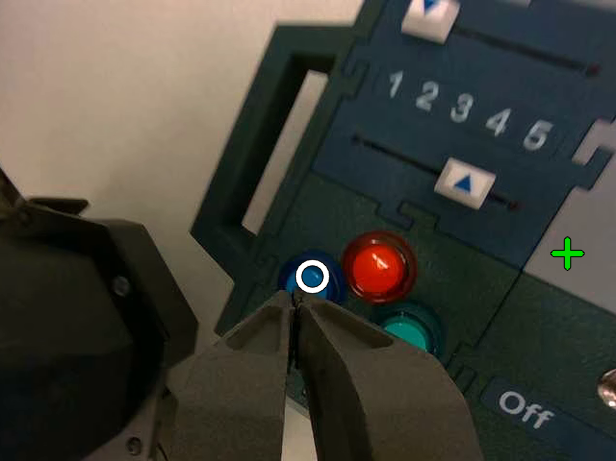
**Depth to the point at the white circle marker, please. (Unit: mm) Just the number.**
189

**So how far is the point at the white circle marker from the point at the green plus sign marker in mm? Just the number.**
101

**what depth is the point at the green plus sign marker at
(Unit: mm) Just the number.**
167

